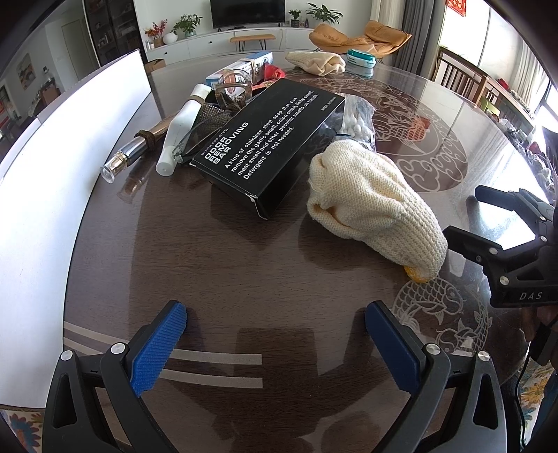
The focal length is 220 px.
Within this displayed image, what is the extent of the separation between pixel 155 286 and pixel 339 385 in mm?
127

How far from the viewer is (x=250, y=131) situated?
0.13m

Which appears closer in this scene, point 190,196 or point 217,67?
point 190,196

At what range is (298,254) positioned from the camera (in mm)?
132

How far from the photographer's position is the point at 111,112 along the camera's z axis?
184 mm

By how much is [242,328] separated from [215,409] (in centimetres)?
5.3

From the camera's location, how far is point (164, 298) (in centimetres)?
11.9

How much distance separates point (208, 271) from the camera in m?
0.13

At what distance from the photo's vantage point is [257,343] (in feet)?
0.35

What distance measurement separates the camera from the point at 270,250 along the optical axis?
0.13 metres

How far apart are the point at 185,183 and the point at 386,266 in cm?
16.4

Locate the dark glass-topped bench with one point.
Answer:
[243, 272]

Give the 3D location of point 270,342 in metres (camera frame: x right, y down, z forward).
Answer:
(-0.002, 0.054, 0.108)

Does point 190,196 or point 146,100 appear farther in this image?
point 146,100

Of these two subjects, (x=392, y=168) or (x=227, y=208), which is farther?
(x=227, y=208)

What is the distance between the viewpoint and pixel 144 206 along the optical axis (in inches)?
6.04

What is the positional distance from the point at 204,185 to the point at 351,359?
16.0cm

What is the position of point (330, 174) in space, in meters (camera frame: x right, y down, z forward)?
(0.027, -0.033, 0.097)
